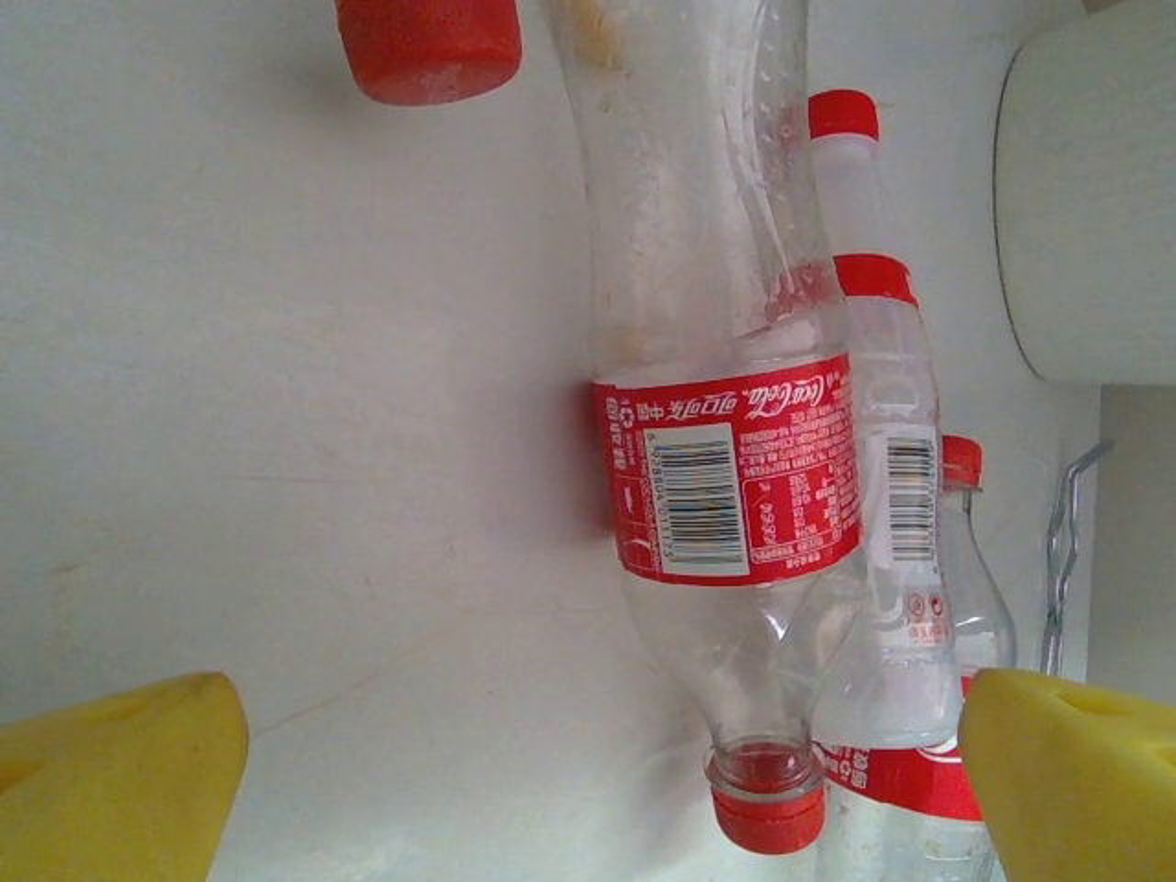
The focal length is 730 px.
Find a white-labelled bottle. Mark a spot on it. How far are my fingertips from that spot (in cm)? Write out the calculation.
Where the fingertips would meet: at (600, 709), depth ≈ 9.4 cm
White-labelled bottle: at (892, 689), depth ≈ 19.2 cm
Ahead = object depth - fingertip depth = 19.2 - 9.4 = 9.8 cm
Right of the fingertips ≈ 8.0 cm
Down from the fingertips ≈ 3.2 cm
Total distance = sqrt(ahead^2 + right^2 + down^2) = sqrt(9.8^2 + 8.0^2 + 3.2^2) = 13.0 cm
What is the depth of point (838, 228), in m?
0.224
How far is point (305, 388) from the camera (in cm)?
13.9
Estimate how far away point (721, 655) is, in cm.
16.5
